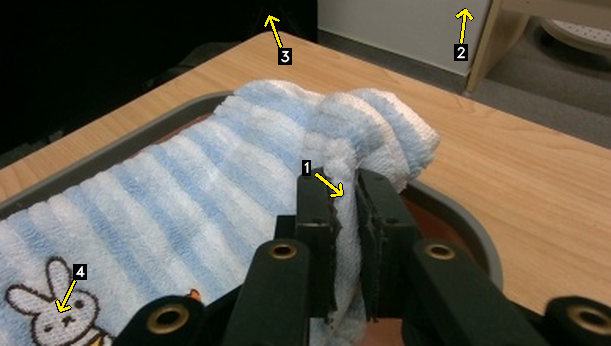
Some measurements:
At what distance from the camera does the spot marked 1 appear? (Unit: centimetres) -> 10
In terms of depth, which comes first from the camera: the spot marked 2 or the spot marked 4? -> spot marked 4
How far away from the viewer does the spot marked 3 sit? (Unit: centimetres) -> 130
